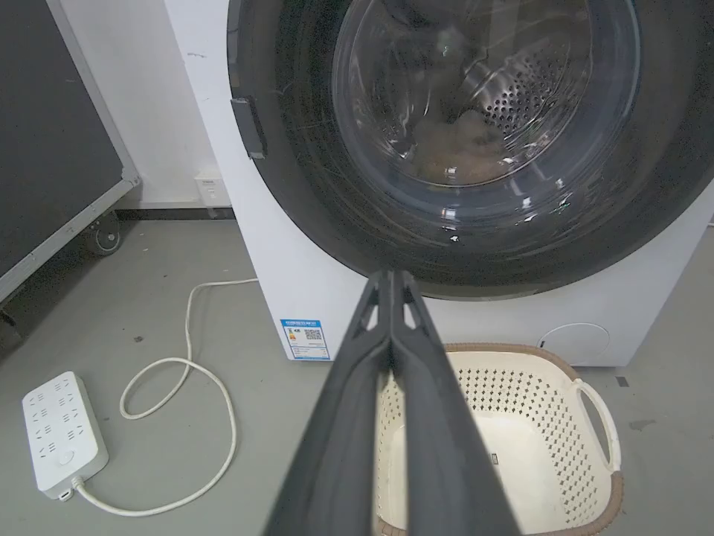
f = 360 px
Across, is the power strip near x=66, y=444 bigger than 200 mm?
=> nope
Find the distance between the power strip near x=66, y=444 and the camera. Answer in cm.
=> 57.3 cm
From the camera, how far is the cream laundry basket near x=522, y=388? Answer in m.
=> 0.557 m
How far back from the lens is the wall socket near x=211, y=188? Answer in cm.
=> 108.2 cm
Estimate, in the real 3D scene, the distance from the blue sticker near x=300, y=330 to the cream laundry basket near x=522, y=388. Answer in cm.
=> 37.1 cm
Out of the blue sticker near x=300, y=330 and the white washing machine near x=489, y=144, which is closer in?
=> the white washing machine
